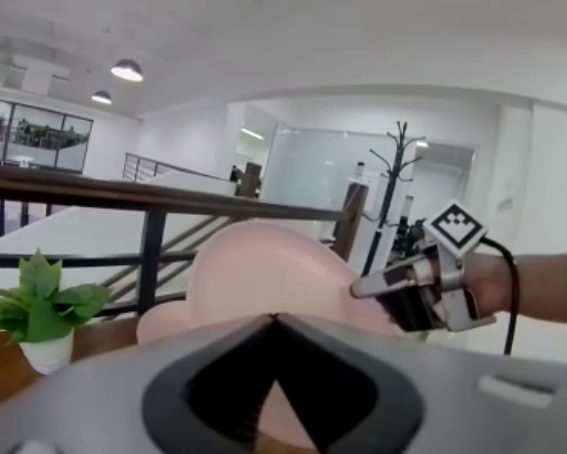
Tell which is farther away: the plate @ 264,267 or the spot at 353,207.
the spot at 353,207
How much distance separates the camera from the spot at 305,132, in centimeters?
431cm
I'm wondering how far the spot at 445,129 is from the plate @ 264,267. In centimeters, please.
384cm
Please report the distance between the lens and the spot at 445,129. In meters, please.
2.86m
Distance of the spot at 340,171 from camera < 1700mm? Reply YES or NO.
NO
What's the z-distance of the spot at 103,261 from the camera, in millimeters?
555mm
